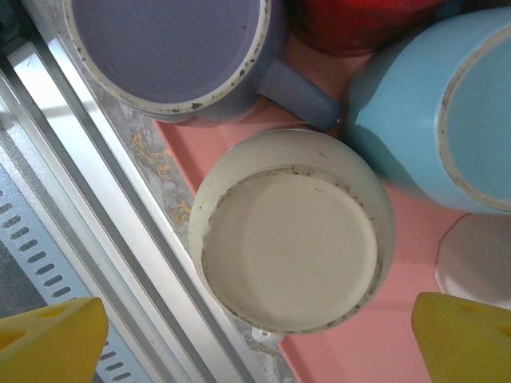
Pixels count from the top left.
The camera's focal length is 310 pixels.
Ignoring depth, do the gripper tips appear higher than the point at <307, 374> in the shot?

yes

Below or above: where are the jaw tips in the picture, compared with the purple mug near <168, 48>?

below

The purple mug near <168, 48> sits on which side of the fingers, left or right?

left

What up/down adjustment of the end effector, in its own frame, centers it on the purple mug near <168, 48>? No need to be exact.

up by 71 millimeters

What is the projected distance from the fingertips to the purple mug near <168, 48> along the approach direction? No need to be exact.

52 millimeters

